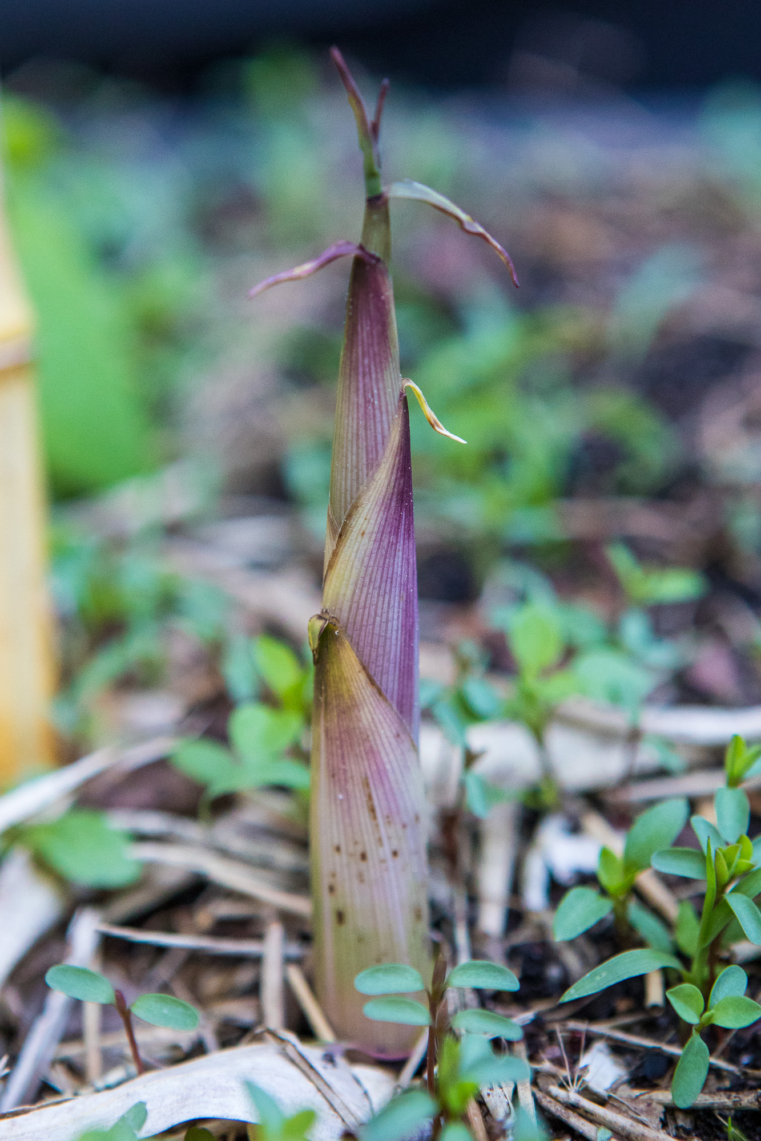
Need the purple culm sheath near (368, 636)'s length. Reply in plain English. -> I'd guess 15.8cm.
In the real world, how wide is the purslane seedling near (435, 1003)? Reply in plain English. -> 2.4cm wide.
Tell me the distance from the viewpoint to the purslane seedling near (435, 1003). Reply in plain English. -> It's about 20.2cm away.
